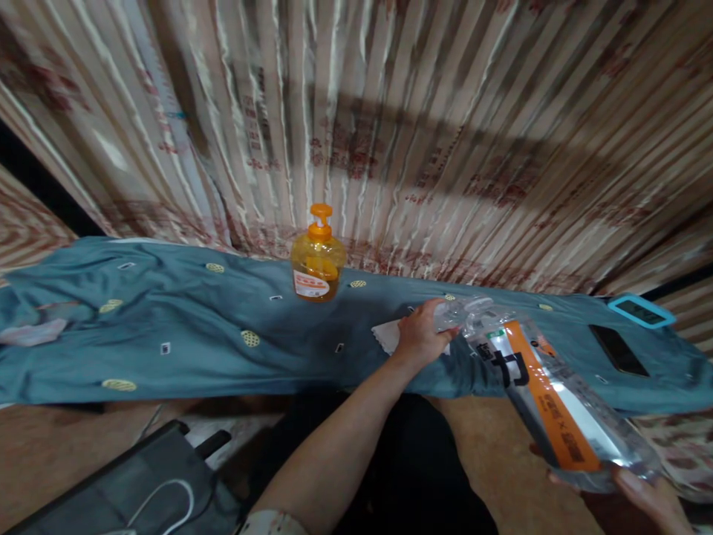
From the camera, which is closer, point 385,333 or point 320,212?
point 320,212

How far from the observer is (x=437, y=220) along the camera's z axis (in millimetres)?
1010

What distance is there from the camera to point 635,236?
89.8cm

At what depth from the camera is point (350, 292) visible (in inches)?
22.41

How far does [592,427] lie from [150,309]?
25.30 inches

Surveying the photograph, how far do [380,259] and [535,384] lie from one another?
0.926 meters

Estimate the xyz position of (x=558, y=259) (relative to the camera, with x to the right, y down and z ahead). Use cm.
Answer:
(100.2, -5.4, 105.7)

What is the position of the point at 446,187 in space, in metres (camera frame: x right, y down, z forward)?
(0.340, -0.399, 0.869)

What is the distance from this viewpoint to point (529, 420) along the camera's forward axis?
0.204 meters

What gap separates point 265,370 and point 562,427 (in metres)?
0.387

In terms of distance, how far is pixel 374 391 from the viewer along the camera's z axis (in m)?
0.261

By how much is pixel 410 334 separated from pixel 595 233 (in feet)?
4.090

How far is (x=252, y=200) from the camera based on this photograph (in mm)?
1002

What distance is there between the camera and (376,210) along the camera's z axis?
0.973 meters

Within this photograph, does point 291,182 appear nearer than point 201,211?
Yes

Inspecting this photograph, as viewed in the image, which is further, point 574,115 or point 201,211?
point 201,211

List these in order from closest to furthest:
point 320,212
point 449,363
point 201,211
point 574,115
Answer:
point 320,212 → point 449,363 → point 574,115 → point 201,211

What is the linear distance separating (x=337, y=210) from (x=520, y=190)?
2.310ft

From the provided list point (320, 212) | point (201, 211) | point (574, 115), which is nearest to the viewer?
point (320, 212)

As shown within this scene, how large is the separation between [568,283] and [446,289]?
38.75 inches

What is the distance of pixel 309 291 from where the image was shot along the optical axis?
497 millimetres

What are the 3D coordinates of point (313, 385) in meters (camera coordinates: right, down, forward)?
(-0.067, 0.253, 0.388)

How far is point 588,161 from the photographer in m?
0.731
